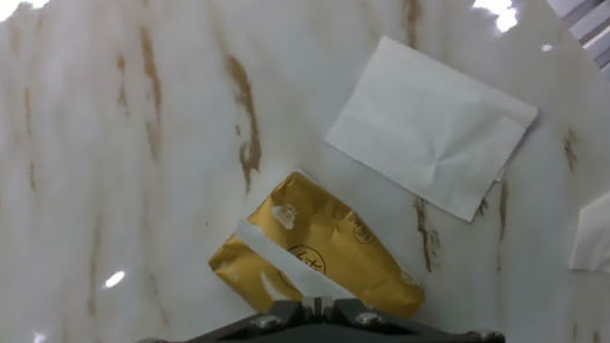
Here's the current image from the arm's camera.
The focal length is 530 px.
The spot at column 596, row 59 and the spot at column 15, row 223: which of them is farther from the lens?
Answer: the spot at column 15, row 223
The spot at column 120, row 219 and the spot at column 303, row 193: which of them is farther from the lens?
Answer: the spot at column 120, row 219
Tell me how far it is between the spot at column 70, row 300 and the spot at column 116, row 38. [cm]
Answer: ~21.9 cm
